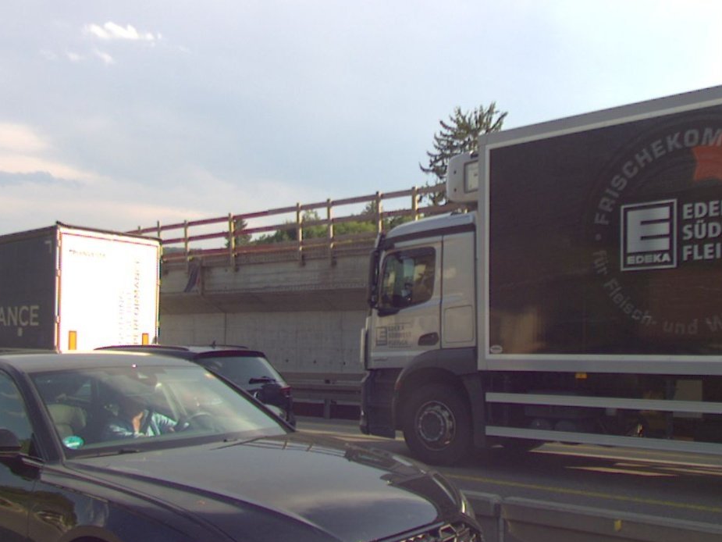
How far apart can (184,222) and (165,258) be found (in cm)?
663

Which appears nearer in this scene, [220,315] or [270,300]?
[270,300]

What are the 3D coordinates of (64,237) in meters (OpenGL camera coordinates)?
(-6.00, 0.67, -15.55)

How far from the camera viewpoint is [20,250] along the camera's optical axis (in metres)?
17.0

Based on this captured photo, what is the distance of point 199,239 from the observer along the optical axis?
78.6 feet

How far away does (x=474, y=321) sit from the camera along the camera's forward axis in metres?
9.21

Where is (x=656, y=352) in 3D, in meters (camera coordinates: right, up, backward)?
(2.87, -0.78, -7.73)

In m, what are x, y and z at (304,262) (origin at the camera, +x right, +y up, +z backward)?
(-1.59, 0.24, -21.24)

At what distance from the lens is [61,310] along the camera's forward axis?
50.8 feet

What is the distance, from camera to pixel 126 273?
1693cm

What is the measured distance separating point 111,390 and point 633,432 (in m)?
6.69

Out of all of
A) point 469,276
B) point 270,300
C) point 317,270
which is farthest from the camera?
point 270,300

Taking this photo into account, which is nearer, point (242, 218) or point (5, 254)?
point (5, 254)

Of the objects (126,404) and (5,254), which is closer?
(126,404)

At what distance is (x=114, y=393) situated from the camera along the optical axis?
553cm

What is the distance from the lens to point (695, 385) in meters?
7.73

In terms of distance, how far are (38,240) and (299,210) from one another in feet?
23.4

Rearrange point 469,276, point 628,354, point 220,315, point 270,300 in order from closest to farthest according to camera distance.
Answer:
point 628,354 < point 469,276 < point 270,300 < point 220,315

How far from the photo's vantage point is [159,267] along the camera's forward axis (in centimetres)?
1729

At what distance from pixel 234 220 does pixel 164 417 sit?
18057 millimetres

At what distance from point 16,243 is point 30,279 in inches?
43.1

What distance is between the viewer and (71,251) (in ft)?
52.3

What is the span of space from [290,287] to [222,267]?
9.58 feet
